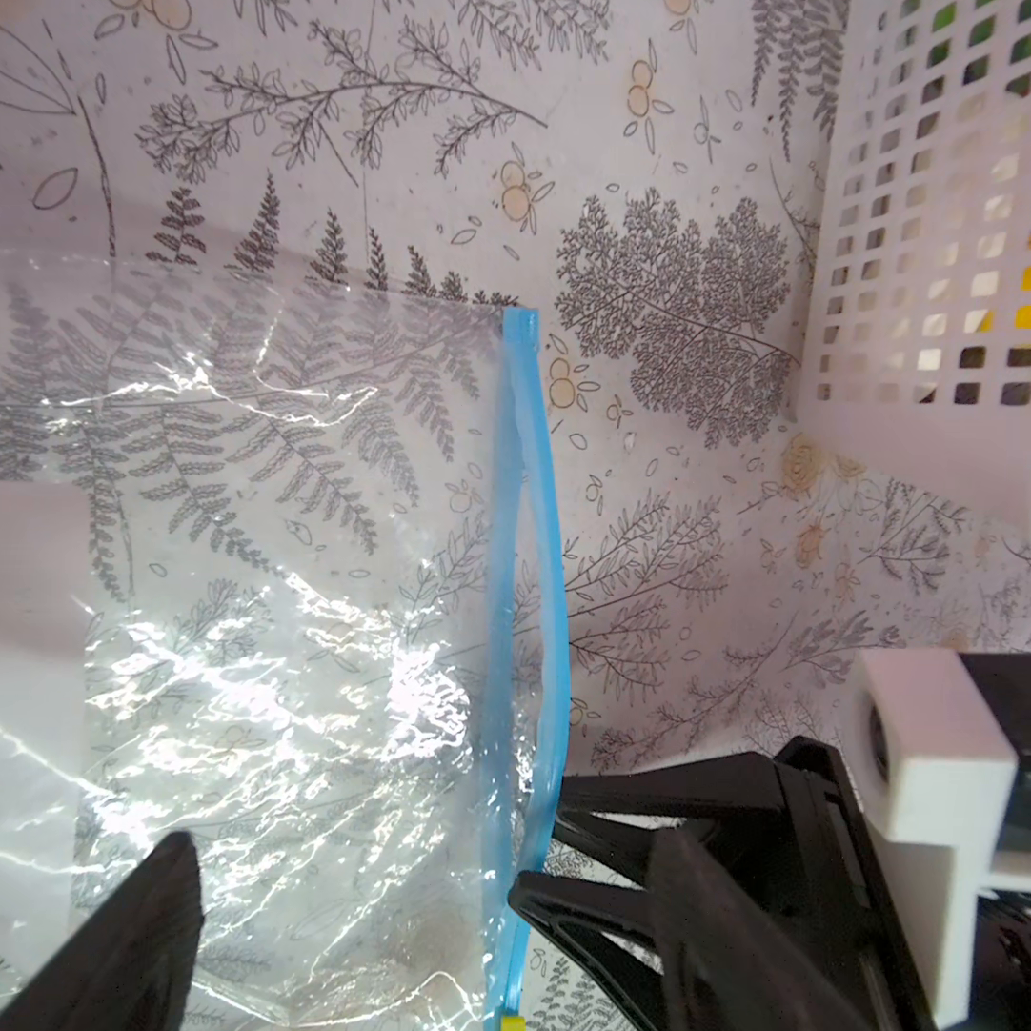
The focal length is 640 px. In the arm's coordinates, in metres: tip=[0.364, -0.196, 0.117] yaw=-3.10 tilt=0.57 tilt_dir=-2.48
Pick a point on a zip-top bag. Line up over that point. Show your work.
Zip-top bag: pixel (236, 546)
Spot straight below the gripper: (255, 638)
Gap right in the image ≈ -0.004 m
Gap up in the image ≈ 0.027 m
Image right, in the arm's axes = (cos(yaw), sin(yaw)) = (cos(-3.10), sin(-3.10)) = (-0.999, -0.042)
Image up, in the arm's axes = (-sin(yaw), cos(yaw)) = (0.042, -0.999)
Move = gap right × image right + gap up × image up = -0.004 × (-0.999, -0.042) + 0.027 × (0.042, -0.999) = (0.005, -0.027) m
New position = tip + move = (0.364, -0.196) + (0.005, -0.027) = (0.369, -0.223) m
Distance to move = √(0.005² + (-0.027)²) = 0.027 m
Already lined up (within 0.02 m)? 0.027 ≥ 0.02, so no
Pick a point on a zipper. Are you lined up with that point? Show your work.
Zipper: pixel (555, 593)
Spot straight below the gripper: (255, 638)
Gap right in the image ≈ 0.104 m
Gap up in the image ≈ 0.001 m
Image right, in the arm's axes = (cos(yaw), sin(yaw)) = (cos(-3.10), sin(-3.10)) = (-0.999, -0.042)
Image up, in the arm's axes = (-sin(yaw), cos(yaw)) = (0.042, -0.999)
Move = gap right × image right + gap up × image up = 0.104 × (-0.999, -0.042) + 0.001 × (0.042, -0.999) = (-0.104, -0.005) m
New position = tip + move = (0.364, -0.196) + (-0.104, -0.005) = (0.260, -0.201) m
Distance to move = √((-0.104)² + (-0.005)²) = 0.104 m
Lined up (within 0.02 m)? 0.104 ≥ 0.02, so no
